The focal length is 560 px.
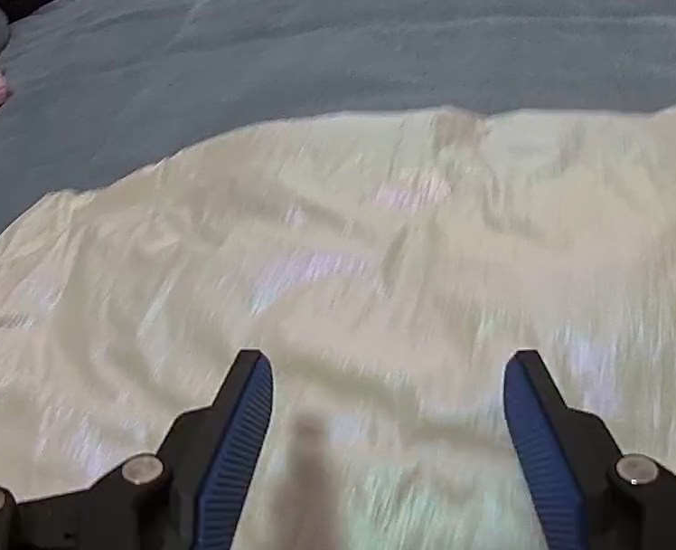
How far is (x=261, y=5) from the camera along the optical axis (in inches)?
21.63

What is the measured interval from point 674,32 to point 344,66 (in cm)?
26.2

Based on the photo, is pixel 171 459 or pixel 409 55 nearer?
pixel 171 459

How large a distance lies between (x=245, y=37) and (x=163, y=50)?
0.383 feet

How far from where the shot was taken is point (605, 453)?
0.273 ft

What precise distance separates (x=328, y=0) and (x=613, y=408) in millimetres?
490

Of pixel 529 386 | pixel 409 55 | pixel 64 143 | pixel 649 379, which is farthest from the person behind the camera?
pixel 64 143

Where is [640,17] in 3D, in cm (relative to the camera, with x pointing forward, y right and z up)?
(35.4, 23.4, 19.8)

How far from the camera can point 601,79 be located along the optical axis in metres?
0.324

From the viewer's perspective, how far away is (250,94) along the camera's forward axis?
43.7 cm

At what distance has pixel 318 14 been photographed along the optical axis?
497 mm

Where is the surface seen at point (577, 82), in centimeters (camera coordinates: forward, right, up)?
(33.0, 15.9, 12.6)

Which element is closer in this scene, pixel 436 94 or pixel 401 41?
pixel 436 94

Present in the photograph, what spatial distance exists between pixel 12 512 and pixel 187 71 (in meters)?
0.504

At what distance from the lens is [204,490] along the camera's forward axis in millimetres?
83

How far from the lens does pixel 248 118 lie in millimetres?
417

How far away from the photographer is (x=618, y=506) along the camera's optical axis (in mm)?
72

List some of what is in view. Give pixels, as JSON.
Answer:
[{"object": "coat", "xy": [477, 319]}]
